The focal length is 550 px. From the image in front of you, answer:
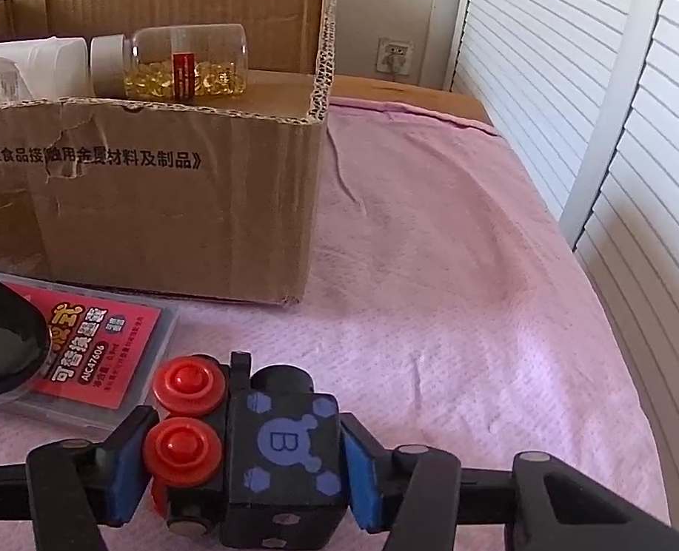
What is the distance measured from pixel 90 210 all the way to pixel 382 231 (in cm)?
13.7

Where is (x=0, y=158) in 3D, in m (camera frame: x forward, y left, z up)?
(0.158, 0.113, 0.041)

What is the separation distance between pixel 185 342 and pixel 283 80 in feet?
0.789

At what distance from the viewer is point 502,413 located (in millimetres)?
184

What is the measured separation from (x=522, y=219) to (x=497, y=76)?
0.786 m

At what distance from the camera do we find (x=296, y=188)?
171 millimetres

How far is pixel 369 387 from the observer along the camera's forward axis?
0.614ft

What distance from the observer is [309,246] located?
7.41 inches

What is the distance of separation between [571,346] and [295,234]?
0.121 meters

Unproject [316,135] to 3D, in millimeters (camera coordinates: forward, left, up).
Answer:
(161, 6, 42)

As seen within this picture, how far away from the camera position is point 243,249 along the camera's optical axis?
184 millimetres

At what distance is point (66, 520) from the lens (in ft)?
0.210

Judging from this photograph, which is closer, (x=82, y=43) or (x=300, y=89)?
(x=82, y=43)

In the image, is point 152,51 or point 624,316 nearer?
point 152,51

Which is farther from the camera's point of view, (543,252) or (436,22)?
(436,22)

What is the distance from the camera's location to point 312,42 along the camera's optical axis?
0.370m

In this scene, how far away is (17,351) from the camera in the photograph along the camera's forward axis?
0.145m

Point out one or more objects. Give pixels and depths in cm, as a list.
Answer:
- box [115,208]: 17.3 cm
